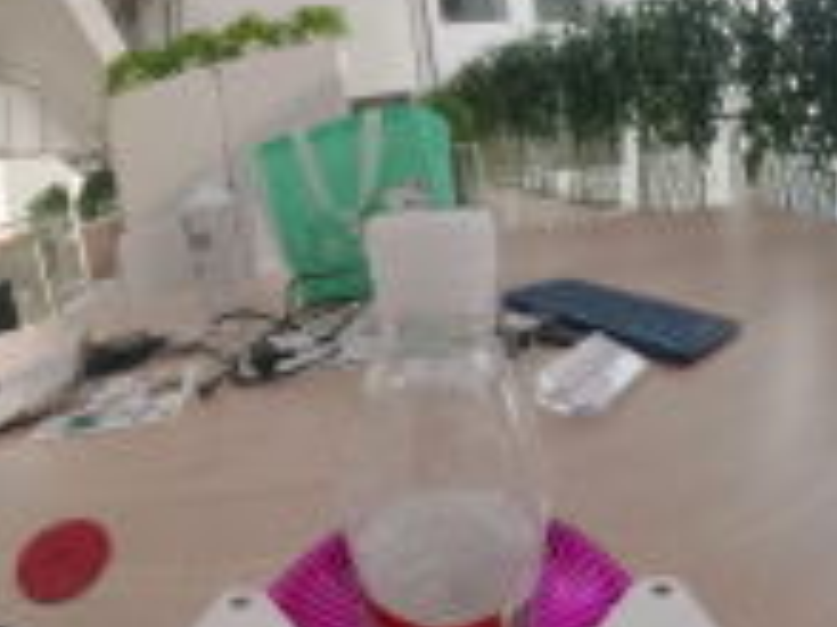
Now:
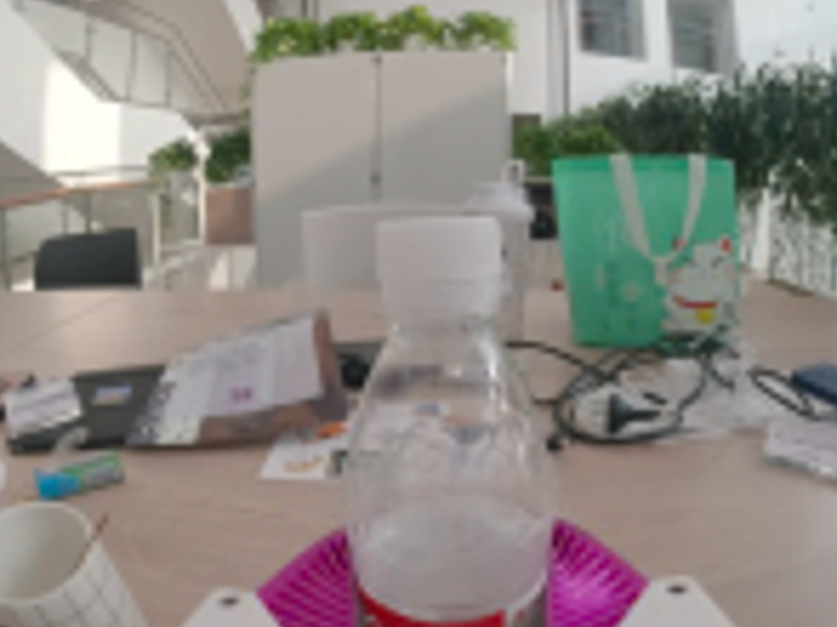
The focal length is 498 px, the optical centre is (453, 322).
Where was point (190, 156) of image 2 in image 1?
[64, 198]
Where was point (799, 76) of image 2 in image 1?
[639, 8]
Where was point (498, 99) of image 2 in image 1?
[334, 88]
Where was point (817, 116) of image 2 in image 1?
[660, 43]
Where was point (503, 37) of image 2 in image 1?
[335, 25]
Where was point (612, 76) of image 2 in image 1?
[473, 42]
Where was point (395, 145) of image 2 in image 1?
[244, 149]
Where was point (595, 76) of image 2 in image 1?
[458, 45]
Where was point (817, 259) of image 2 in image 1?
[685, 183]
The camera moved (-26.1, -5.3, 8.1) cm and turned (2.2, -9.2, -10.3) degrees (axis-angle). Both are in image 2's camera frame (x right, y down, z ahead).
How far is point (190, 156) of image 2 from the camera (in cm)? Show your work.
Match in image 1: (64, 198)
Lens distortion: too large to triangulate
Depth: about 272.4 cm
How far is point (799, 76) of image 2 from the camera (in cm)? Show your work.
Match in image 1: (639, 8)
Lens distortion: too large to triangulate
Depth: about 203.9 cm
